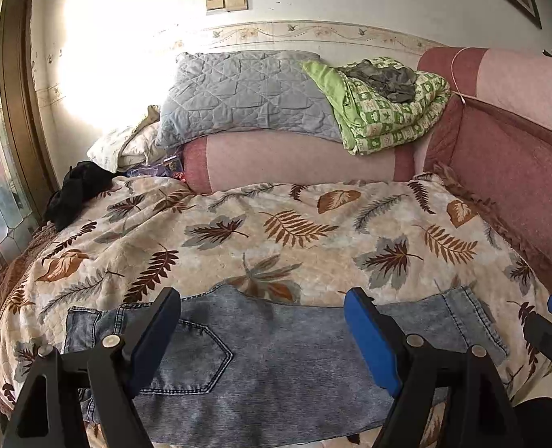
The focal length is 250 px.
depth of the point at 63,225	58.0 centimeters.
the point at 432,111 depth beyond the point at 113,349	59.0 centimeters.
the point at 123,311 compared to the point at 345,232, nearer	The point at 123,311.
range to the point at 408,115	62.0 centimeters.
